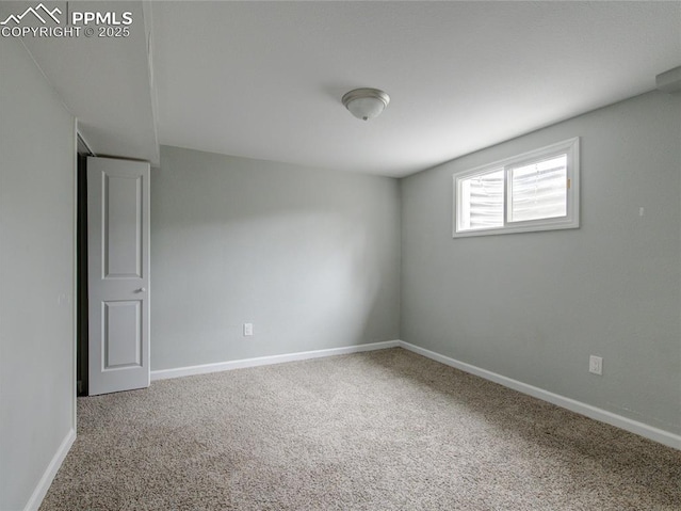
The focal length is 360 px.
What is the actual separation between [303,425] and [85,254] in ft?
7.91

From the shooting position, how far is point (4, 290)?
1425mm

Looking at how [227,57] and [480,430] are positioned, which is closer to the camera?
[227,57]

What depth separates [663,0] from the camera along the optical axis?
1607 millimetres

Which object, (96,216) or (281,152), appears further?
(281,152)

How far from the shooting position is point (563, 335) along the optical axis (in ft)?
9.60

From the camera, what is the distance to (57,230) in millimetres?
2038

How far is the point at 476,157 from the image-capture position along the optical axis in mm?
3754

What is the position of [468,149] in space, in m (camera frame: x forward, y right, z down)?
(3.71, 1.31, -1.08)

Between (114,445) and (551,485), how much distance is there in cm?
256

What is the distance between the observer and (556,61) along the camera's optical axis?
2.08m

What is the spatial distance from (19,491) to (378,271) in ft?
12.6

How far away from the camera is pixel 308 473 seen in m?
2.00

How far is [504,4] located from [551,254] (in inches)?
80.8

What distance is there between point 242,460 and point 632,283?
281 cm

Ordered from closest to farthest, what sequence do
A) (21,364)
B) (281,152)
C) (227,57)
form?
(21,364) → (227,57) → (281,152)

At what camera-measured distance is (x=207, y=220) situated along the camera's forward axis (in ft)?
12.4

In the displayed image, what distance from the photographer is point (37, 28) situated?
1.47 metres

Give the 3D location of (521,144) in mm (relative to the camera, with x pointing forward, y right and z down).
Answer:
(3290, 1645, -1007)

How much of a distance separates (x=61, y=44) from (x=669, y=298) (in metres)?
3.61

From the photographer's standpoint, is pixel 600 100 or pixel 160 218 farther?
pixel 160 218

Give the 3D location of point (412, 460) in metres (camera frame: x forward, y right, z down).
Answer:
(2.14, 0.43, 1.21)

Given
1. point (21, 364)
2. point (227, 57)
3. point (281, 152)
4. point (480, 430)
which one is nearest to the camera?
point (21, 364)
